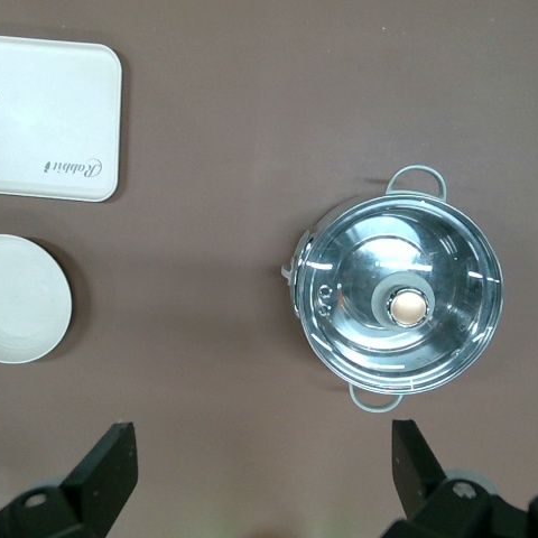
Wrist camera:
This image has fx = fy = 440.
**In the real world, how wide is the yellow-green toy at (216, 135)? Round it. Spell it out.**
No yellow-green toy visible

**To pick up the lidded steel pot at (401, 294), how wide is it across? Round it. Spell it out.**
Twenty-four centimetres

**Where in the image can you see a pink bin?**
Pink bin not visible

